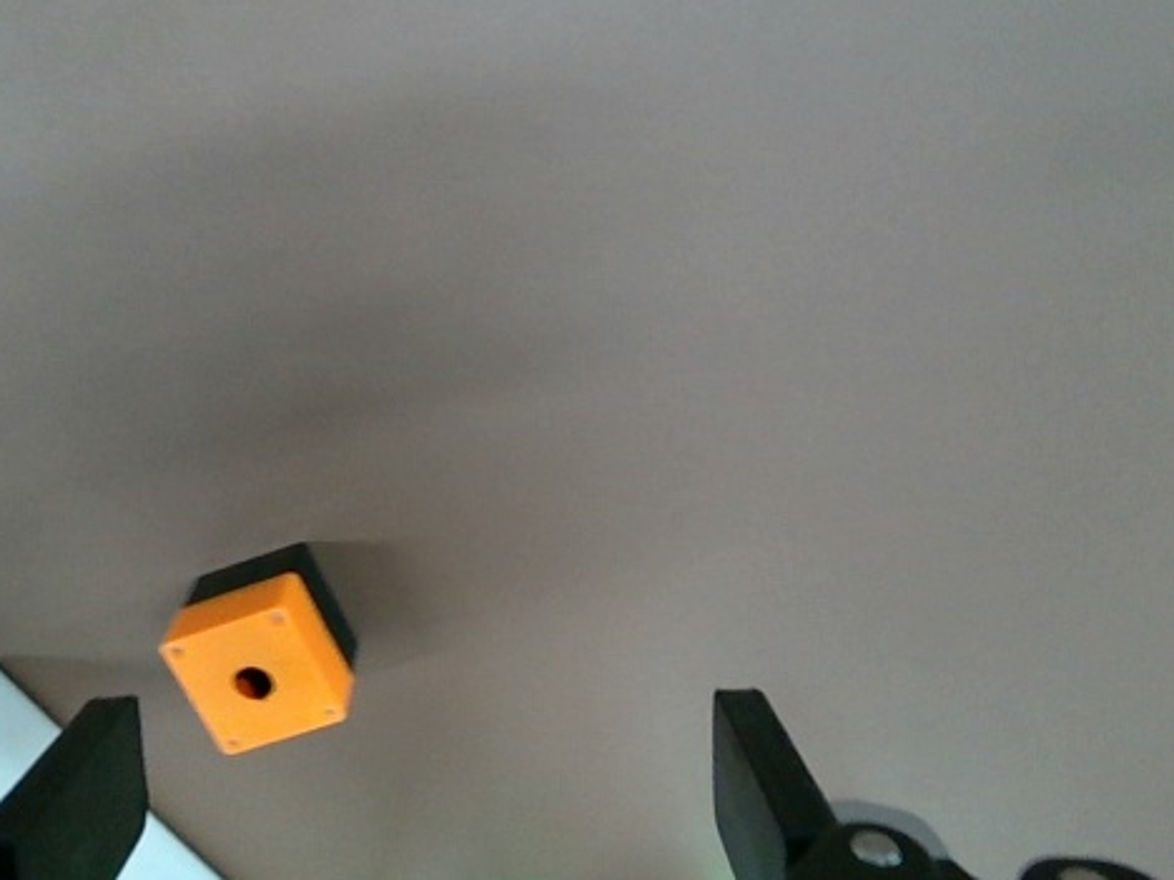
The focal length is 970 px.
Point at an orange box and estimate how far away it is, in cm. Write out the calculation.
Position in the image: (262, 645)
Edges: (231, 568), (288, 737)
Span in pixels = √((288 - 231)² + (737 - 568)²) = 178 px
Actual span ≈ 9.6 cm
Distance = focal length · actual span / span in pixels = 970 · 9.6 / 178 = 52.3 cm
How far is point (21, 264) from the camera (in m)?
0.49
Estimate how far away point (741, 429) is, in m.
0.52
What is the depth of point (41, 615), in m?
0.57
